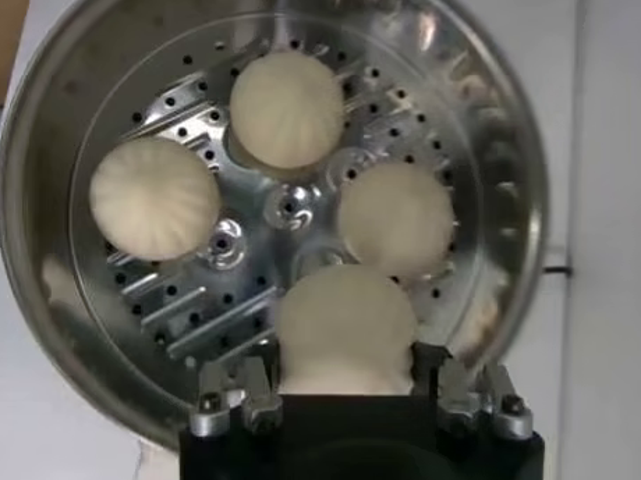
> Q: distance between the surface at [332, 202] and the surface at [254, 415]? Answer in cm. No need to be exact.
The segment joining the surface at [332, 202] and the surface at [254, 415] has a length of 20 cm.
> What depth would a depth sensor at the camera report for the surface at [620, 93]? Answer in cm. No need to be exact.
The surface at [620, 93] has a depth from the camera of 46 cm.
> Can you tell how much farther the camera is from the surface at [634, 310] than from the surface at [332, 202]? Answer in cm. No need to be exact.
Relative to the surface at [332, 202], the surface at [634, 310] is further back by 7 cm.
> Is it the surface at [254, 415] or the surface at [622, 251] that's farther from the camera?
Between the surface at [622, 251] and the surface at [254, 415], the one that lies farther from the camera is the surface at [622, 251].
